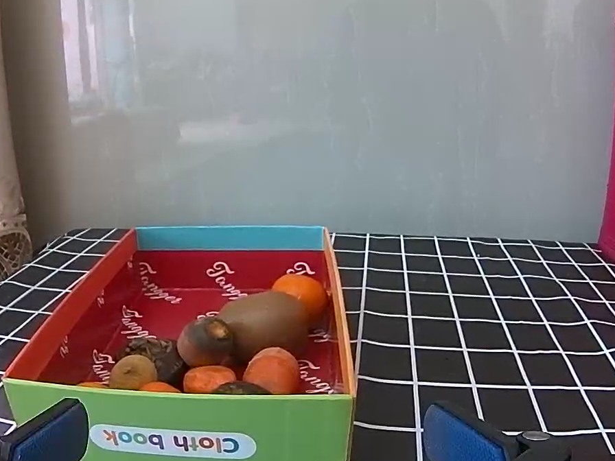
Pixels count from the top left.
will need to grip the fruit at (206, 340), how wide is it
Side to side, the width of the fruit at (206, 340) is about 3.4 cm.
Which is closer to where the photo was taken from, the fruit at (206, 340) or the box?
Between the fruit at (206, 340) and the box, the one closer to the camera is the fruit.
